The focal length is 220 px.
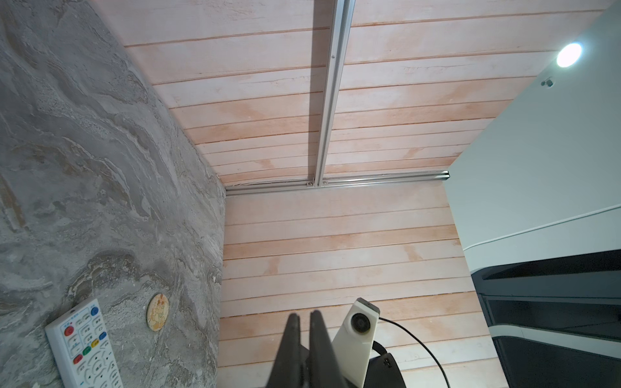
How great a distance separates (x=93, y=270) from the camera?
0.282 m

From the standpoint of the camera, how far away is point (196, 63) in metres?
0.443

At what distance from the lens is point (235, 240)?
86.1 centimetres

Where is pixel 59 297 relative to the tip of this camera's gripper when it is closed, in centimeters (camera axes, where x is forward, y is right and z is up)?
(14.7, -27.1, -5.0)

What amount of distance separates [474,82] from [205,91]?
2.242 feet

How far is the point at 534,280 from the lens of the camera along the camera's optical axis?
2.003 m

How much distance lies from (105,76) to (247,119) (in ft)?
1.006

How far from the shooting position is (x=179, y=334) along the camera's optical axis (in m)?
0.469

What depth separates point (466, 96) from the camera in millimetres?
611

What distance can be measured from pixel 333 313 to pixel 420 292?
0.336 meters

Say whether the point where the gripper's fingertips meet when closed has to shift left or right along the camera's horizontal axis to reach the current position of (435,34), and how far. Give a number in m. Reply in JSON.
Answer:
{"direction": "right", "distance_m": 0.272}

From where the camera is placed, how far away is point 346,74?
50.8cm

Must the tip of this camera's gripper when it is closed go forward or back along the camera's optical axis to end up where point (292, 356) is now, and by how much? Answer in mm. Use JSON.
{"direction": "back", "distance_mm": 25}

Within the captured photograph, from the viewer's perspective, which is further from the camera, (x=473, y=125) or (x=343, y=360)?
(x=473, y=125)

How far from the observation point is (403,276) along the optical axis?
0.828 meters

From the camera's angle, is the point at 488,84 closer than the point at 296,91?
No

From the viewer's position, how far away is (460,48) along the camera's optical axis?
19.01 inches

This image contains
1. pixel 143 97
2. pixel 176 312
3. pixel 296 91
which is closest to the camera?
pixel 143 97

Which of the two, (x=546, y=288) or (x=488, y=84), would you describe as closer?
(x=488, y=84)

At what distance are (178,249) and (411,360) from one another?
2.632 ft

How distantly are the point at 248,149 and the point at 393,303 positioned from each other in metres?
0.724

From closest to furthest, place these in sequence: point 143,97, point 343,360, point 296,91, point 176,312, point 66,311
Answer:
point 343,360 → point 66,311 → point 143,97 → point 176,312 → point 296,91

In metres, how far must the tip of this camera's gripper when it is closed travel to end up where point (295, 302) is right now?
0.759

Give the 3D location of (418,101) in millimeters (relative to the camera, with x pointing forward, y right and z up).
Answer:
(603, 318, 257)

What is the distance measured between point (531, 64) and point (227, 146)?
833 millimetres

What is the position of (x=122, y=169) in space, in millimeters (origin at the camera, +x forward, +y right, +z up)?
(343, -285, 46)

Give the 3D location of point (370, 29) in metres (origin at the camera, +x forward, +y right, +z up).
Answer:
(0.426, 0.131, 0.313)
